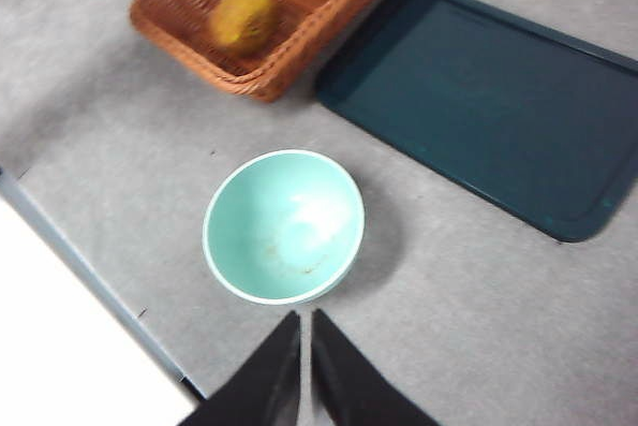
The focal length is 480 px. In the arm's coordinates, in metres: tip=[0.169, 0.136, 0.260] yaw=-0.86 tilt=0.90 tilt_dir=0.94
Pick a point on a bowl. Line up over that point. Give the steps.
Bowl: pixel (284, 225)
Spot straight below the gripper: (399, 419)
Error right in the image ≈ -0.081 m
Error up in the image ≈ 0.149 m
Image right, in the arm's axes = (cos(yaw), sin(yaw)) = (cos(-0.86), sin(-0.86)) = (0.652, -0.758)
Image up, in the arm's axes = (-sin(yaw), cos(yaw)) = (0.758, 0.652)
Move = error right × image right + error up × image up = -0.081 × (0.652, -0.758) + 0.149 × (0.758, 0.652) = (0.060, 0.159) m
New position = tip + move = (0.169, 0.136) + (0.060, 0.159) = (0.229, 0.295) m
Distance to move = √(0.060² + 0.159²) = 0.170 m
Lined up to begin with (within 0.02 m)? 0.170 ≥ 0.02, so no
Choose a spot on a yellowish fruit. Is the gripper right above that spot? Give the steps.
Yellowish fruit: pixel (242, 16)
Spot straight below the gripper: (399, 419)
Error right in the image ≈ -0.103 m
Error up in the image ≈ 0.331 m
Image right, in the arm's axes = (cos(yaw), sin(yaw)) = (cos(-0.86), sin(-0.86)) = (0.652, -0.758)
Image up, in the arm's axes = (-sin(yaw), cos(yaw)) = (0.758, 0.652)
Move = error right × image right + error up × image up = -0.103 × (0.652, -0.758) + 0.331 × (0.758, 0.652) = (0.184, 0.294) m
New position = tip + move = (0.169, 0.136) + (0.184, 0.294) = (0.353, 0.430) m
Distance to move = √(0.184² + 0.294²) = 0.347 m
Lined up (within 0.02 m)? 0.347 ≥ 0.02, so no
